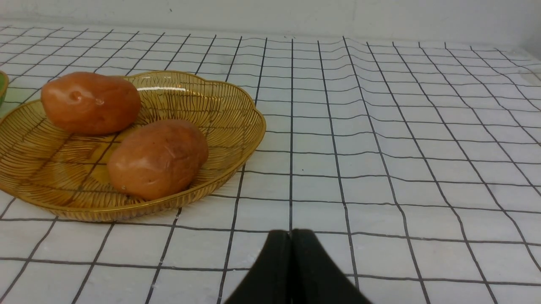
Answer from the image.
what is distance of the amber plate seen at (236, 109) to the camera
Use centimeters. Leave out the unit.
43.2
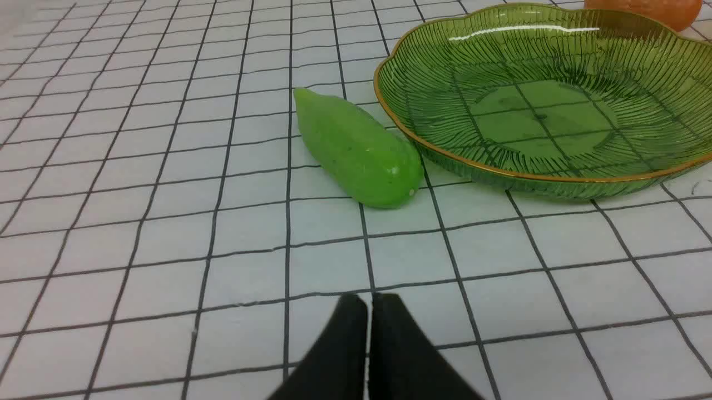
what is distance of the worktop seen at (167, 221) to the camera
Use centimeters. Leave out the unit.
32.8
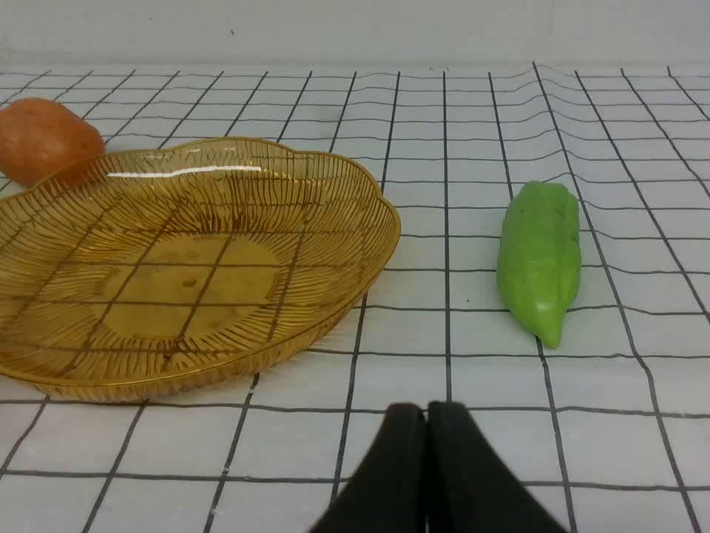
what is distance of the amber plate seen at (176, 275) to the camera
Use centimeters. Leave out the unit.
41.7
